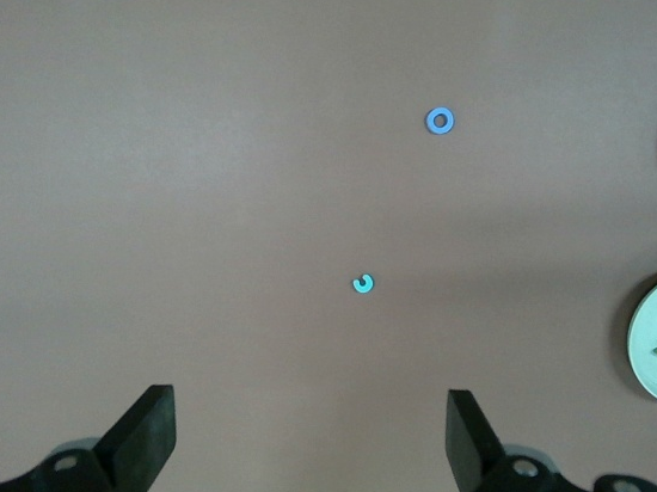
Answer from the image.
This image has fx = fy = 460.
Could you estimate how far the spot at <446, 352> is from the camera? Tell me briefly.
About 63.9 cm.
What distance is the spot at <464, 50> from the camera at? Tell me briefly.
Depth: 57.9 cm.
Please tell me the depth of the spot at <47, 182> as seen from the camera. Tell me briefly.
Roughly 60.5 cm from the viewpoint.
